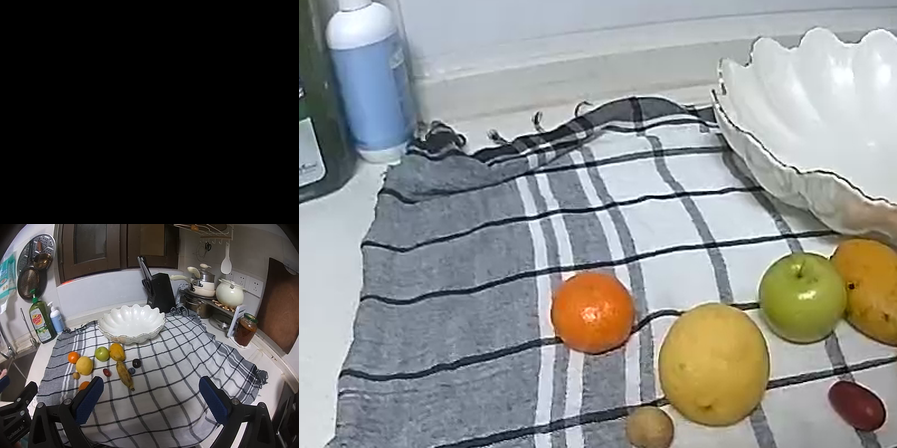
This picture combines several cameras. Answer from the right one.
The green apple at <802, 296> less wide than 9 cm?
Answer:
yep
